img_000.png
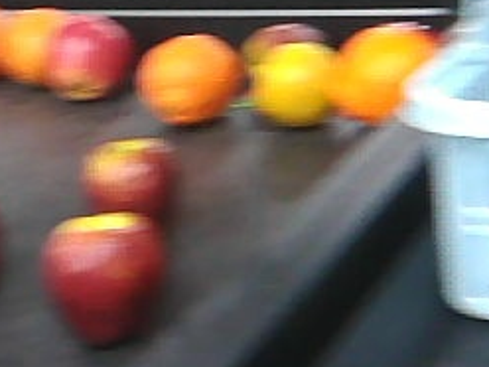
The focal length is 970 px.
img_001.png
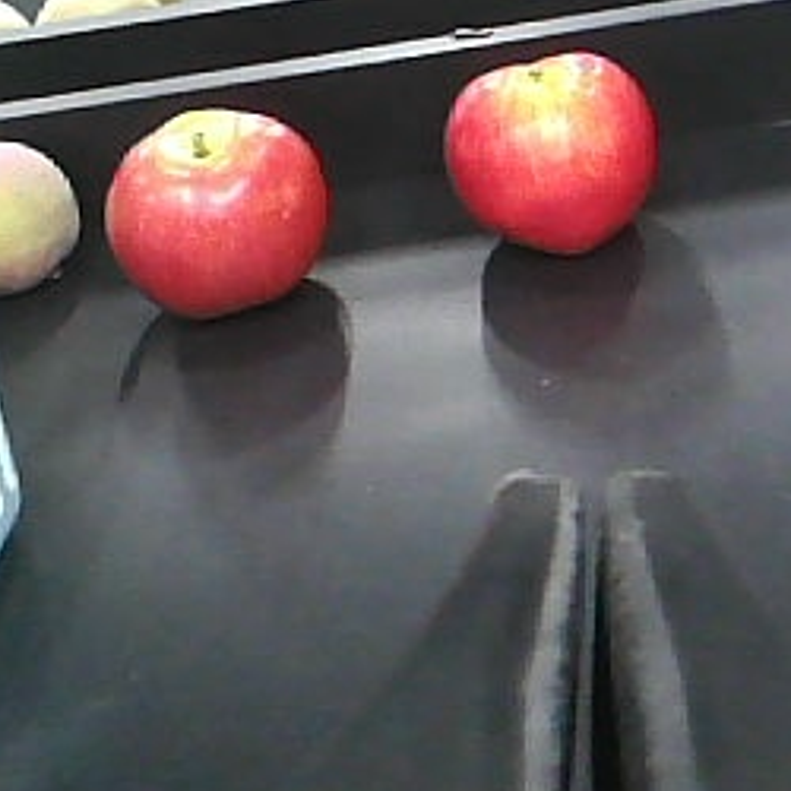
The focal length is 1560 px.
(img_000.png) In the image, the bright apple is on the left.
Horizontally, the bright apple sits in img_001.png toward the left.
